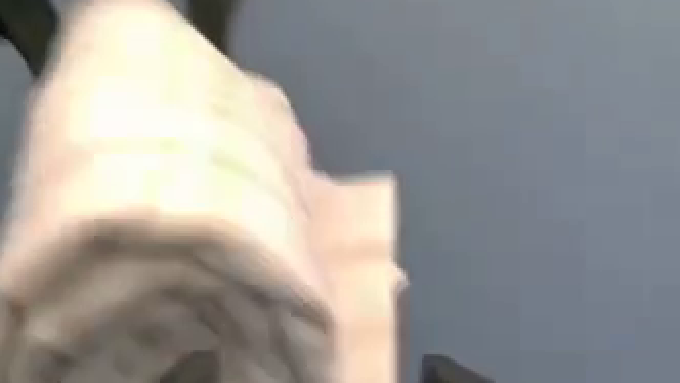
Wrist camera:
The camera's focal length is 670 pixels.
**Question:** Find the difference in distance from the camera, the spot at pixel [439, 152] versus the spot at pixel [554, 263]. Report lengths in centimetres. Tell me briefly.
**Answer:** Around 4.7 cm, I think.

**Question:** distance from camera to the spot at pixel [64, 285] in centimetres? Tell me briefly.
**Answer:** Around 11.7 cm.

**Question:** Is the distance from the camera to the spot at pixel [511, 281] greater than the distance to the spot at pixel [566, 9]?
**Answer:** No.

**Question:** The spot at pixel [64, 285] from the spot at pixel [298, 66], distance in centimetres? Tell me briefly.
**Answer:** My estimate is 23.9 cm.

**Question:** What is the depth value of the spot at pixel [648, 97] in centimetres? Tell me briefly.
**Answer:** 35.3 cm, roughly.

